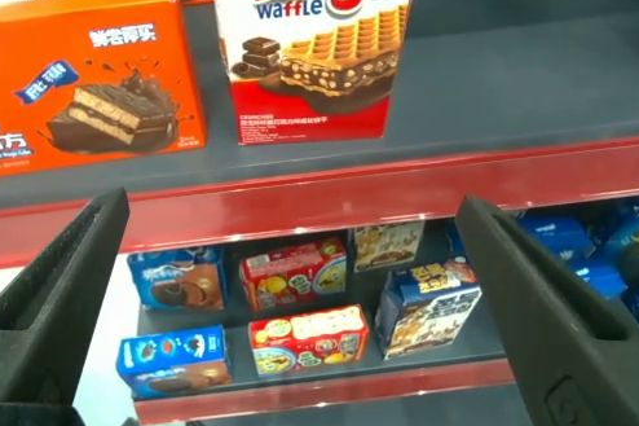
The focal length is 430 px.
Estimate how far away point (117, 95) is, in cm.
24.0
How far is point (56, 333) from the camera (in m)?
0.084
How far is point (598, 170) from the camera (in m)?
0.273
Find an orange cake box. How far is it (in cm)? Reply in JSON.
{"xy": [39, 82], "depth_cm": 23.1}
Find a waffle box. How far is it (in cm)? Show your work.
Position in the image: (312, 43)
Opposite edges: (227, 68), (396, 68)
Span in pixels = 396 − 227 = 169 px
Physical span ≈ 9.4 cm
Distance from the camera = focal length × physical span ÷ span in pixels = 430 × 9.4 ÷ 169 = 23.9 cm
